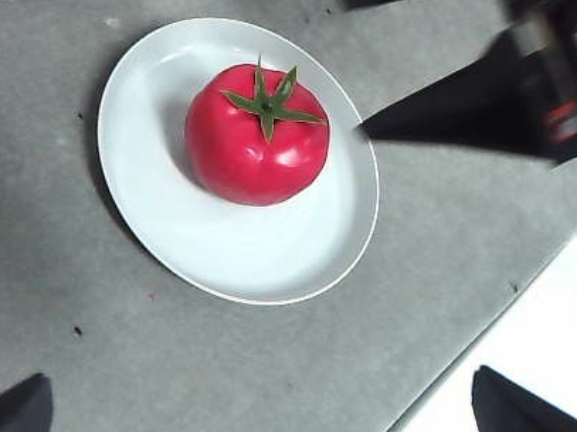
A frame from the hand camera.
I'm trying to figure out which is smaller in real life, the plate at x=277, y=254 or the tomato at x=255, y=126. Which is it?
The tomato
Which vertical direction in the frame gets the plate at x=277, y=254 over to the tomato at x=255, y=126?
Up
